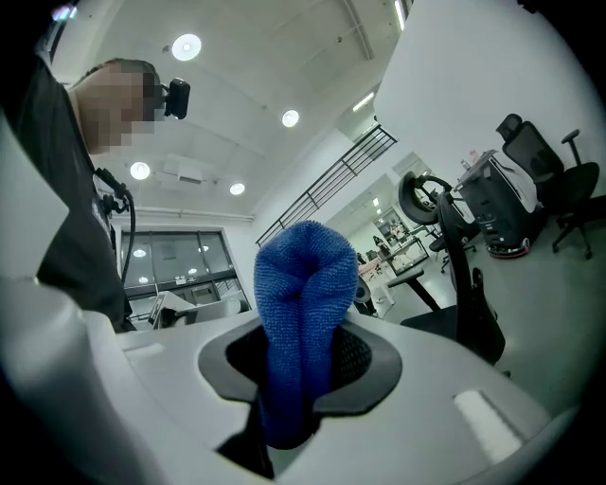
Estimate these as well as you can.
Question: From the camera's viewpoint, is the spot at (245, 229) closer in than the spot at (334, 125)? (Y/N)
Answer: N

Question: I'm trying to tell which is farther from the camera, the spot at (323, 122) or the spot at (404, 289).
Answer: spot at (323, 122)

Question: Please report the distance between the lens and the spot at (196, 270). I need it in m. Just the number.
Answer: 4.08

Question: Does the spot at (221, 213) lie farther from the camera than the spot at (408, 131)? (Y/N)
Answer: Y

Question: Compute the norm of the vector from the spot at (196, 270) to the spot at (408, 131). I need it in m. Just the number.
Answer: 7.14

